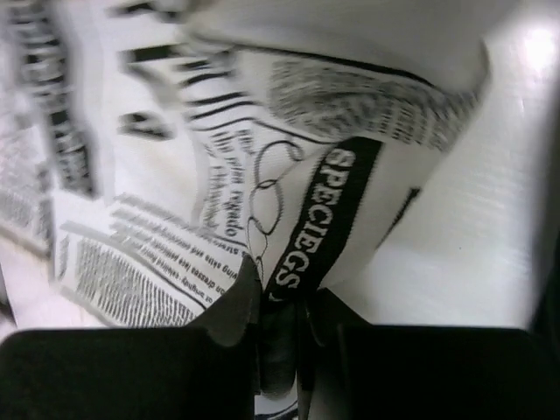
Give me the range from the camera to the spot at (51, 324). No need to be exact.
33cm
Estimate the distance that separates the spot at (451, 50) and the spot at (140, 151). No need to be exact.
15cm
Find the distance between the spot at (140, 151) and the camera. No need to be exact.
18cm
